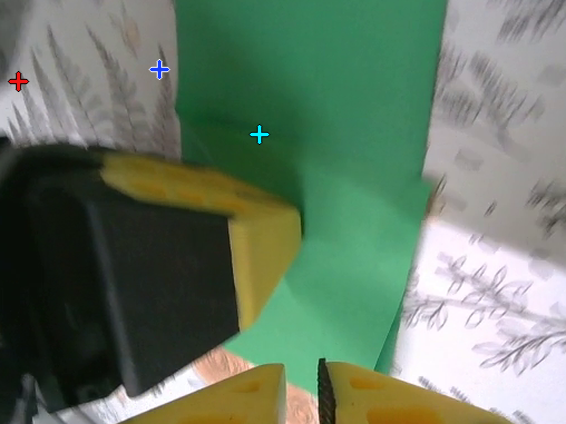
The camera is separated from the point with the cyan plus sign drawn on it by 15.0 cm.
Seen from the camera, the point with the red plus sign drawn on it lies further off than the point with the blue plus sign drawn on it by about 5.8 cm.
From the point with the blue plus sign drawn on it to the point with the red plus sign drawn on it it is 10.6 cm.
